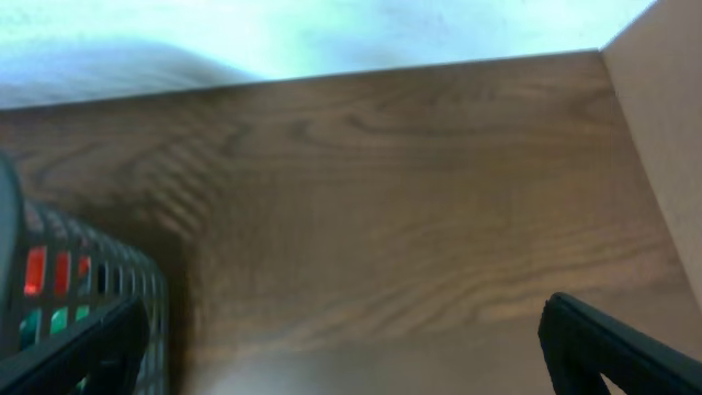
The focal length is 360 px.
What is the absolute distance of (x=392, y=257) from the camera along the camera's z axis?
1.432ft

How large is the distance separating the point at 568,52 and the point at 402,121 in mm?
280

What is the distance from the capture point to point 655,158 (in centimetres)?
46.2

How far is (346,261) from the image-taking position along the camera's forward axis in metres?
0.434

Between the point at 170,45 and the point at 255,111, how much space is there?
125 millimetres

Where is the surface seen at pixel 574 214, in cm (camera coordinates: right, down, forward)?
(29.3, 2.4, 45.7)

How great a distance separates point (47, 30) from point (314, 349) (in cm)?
44.8

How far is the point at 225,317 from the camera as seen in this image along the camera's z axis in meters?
0.412

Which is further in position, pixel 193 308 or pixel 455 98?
pixel 455 98

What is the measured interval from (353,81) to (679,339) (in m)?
0.514

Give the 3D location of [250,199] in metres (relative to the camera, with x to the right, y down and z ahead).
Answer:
(-0.123, 0.004, 0.452)

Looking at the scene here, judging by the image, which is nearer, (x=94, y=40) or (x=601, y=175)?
(x=94, y=40)

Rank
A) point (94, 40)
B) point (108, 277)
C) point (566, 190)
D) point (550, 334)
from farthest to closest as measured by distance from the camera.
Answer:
1. point (566, 190)
2. point (94, 40)
3. point (108, 277)
4. point (550, 334)

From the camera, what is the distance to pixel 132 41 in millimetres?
395

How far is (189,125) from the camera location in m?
0.478

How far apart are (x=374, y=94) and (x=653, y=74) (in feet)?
1.174

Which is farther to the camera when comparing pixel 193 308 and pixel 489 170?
pixel 489 170

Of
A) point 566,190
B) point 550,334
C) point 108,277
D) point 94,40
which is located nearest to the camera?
point 550,334

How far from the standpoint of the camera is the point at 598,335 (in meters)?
0.072

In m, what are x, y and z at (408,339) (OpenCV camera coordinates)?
(0.070, 0.166, 0.411)

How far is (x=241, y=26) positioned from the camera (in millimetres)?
392

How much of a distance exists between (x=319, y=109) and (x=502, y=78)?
0.267m

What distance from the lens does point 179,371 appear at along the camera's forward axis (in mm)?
395
